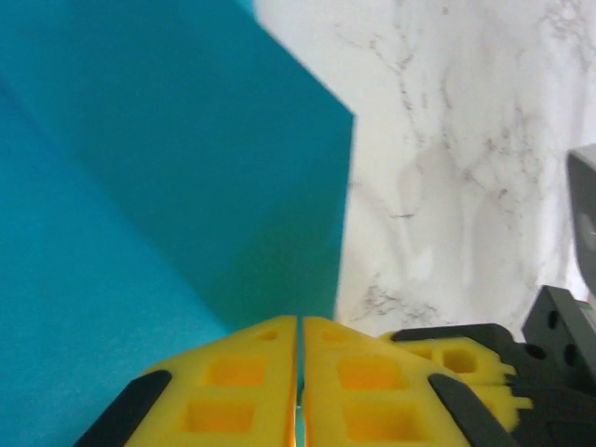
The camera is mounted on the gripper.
What's the range from the camera to the creased sheet @ column 140, row 186? Measure in cm.
That's 8.1 cm.

distance from camera to the point at column 230, row 229? Measure in cm.
Estimated at 9.8 cm.

Which has the larger depth value, the point at column 21, row 201 or the point at column 402, row 291?
The point at column 402, row 291 sits farther back.

Of the point at column 262, row 255 and the point at column 115, row 336, which lies nearer to the camera?
Looks like the point at column 115, row 336.

Depth reading at the point at column 395, row 355? Measure in cm.
It's 6.9 cm away.

What's the depth of the point at column 22, row 89 in this frame? Measure in cm.
The depth is 6.5 cm.

need distance the point at column 230, row 229 to the creased sheet @ column 140, row 186
Measure in cm.
Best guess: 2.6 cm.

